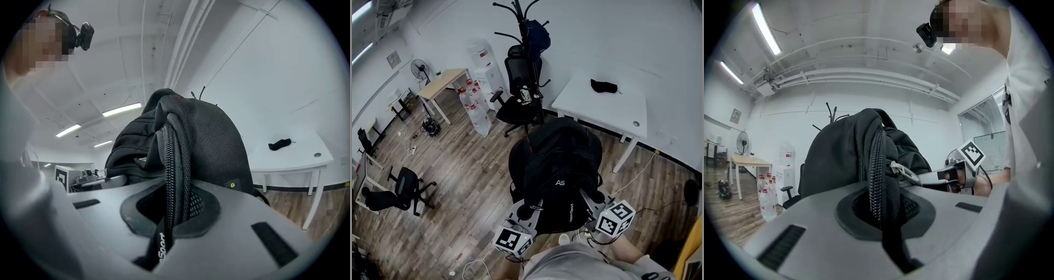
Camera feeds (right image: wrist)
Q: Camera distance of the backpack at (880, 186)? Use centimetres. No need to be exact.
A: 7
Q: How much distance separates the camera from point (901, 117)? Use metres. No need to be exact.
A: 1.75
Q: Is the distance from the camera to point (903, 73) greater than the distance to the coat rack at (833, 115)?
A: yes
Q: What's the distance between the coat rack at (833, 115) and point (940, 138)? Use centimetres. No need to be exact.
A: 222
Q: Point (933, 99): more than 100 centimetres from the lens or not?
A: yes
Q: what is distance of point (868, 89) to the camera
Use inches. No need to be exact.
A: 73
